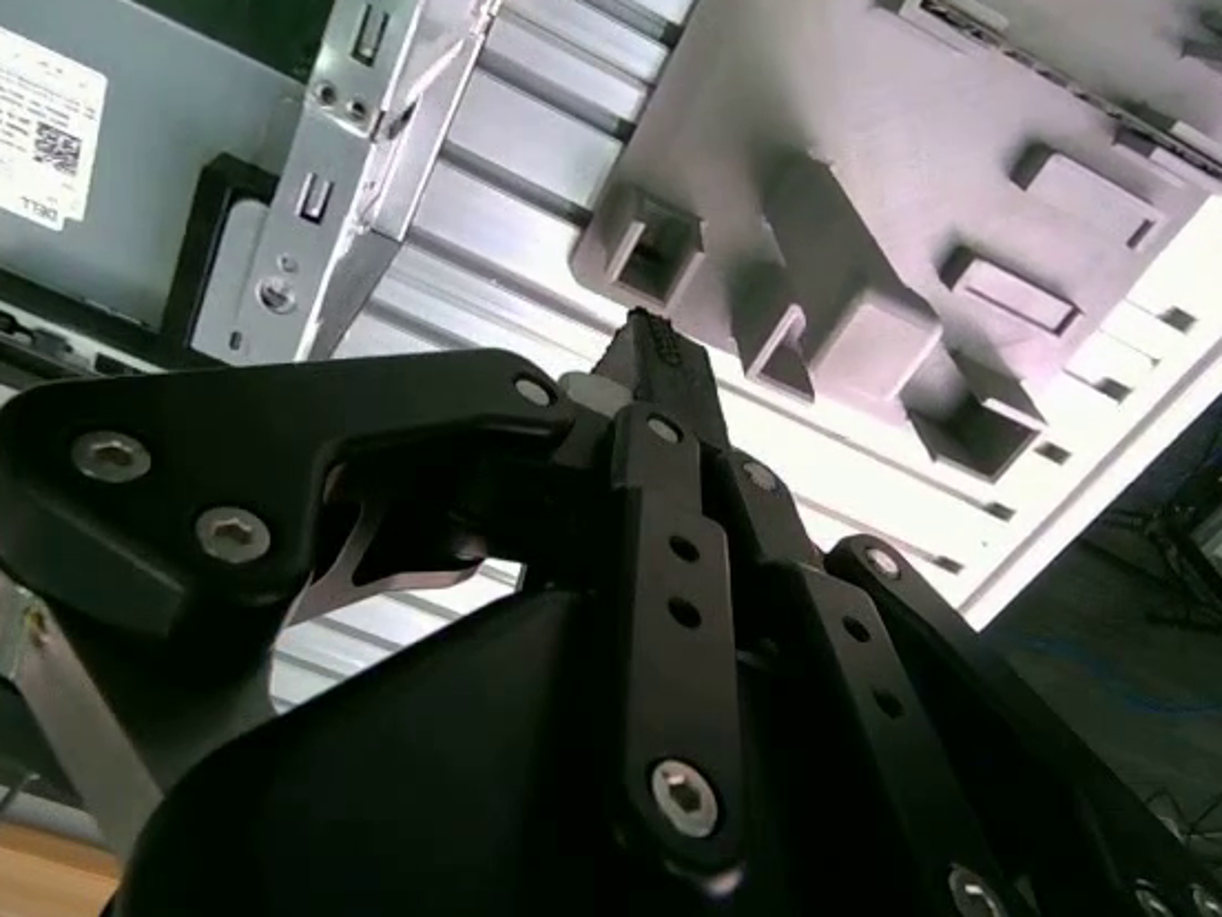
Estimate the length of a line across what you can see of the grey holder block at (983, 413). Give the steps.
Actual size ~ 4.6 cm
Endpoints: (944, 462), (1011, 379)
Size in the image = sqrt((1011 - 944)**2 + (462 - 379)**2) = 107 px
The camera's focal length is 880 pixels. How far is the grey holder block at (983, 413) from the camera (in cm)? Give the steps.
Distance = focal length * actual size / size in the image = 880 * 4.6 / 107 = 37.8 cm
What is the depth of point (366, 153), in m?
0.19
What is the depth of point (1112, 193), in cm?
33.6
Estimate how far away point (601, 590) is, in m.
0.09
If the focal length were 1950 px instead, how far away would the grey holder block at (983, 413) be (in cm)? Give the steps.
Distance = focal length * actual size / size in the image = 1950 * 4.6 / 107 = 83.8 cm
